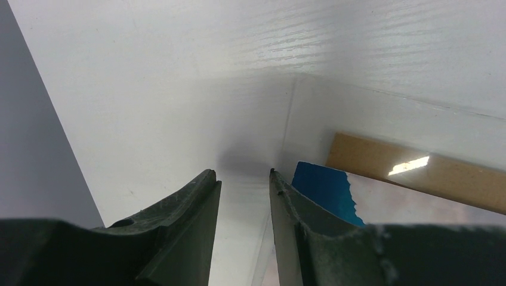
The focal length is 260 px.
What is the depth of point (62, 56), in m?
0.162
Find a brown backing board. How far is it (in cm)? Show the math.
Pixel: (466, 183)
Edge pixels: (415, 189), (425, 151)
Span in pixels = sqrt((425 - 415)^2 + (189 - 151)^2) = 39 px
True span ≈ 1.9 cm
Depth = focal length * true span / span in pixels = 260 * 1.9 / 39 = 12.7 cm
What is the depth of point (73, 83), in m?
0.167
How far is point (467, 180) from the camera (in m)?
0.116
